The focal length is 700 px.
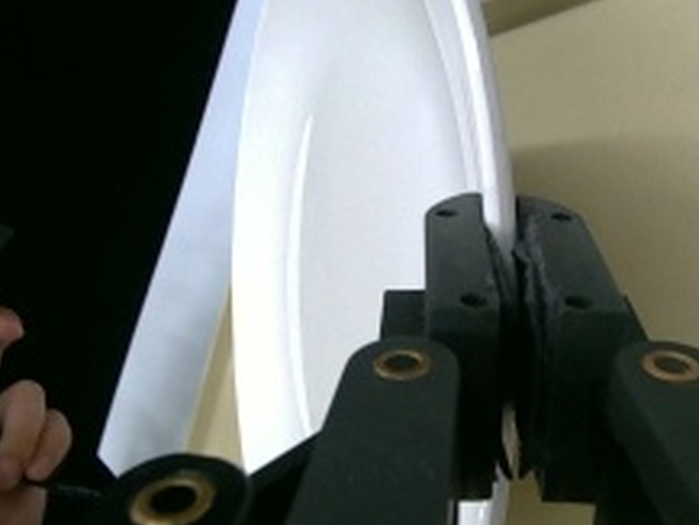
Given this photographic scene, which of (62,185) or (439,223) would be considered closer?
(439,223)

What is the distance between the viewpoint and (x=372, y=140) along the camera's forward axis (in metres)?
0.202

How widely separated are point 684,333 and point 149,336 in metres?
0.443

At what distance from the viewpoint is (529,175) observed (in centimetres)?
20.8

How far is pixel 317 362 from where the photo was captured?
230 millimetres

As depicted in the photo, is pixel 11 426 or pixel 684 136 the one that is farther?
pixel 11 426

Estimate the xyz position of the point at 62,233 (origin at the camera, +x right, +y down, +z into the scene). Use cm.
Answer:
(-41.7, -4.5, 108.8)

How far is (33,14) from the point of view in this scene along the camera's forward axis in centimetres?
108.4

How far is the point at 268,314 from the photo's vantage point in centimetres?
25.6

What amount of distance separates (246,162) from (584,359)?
0.199m

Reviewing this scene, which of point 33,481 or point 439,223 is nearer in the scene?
point 439,223

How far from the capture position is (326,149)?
0.747ft

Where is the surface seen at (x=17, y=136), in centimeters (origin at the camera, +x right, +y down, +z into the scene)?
(-47.8, -18.5, 107.5)

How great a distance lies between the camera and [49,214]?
108.5 cm

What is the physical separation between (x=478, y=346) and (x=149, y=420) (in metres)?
0.438

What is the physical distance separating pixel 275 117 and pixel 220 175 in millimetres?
253

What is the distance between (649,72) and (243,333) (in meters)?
0.163

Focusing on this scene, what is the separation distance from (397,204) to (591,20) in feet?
0.269

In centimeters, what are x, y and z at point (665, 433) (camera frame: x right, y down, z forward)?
(2.8, 1.5, 5.9)

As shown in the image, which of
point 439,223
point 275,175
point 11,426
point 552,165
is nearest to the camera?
point 439,223

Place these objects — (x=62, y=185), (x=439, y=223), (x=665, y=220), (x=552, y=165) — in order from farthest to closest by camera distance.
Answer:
1. (x=62, y=185)
2. (x=552, y=165)
3. (x=665, y=220)
4. (x=439, y=223)

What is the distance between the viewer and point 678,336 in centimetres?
15.0

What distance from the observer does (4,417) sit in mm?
380
